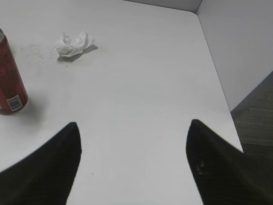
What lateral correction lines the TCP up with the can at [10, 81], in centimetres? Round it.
Around 18 cm to the left.

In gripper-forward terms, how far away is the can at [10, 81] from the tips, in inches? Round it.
It's 8 in.

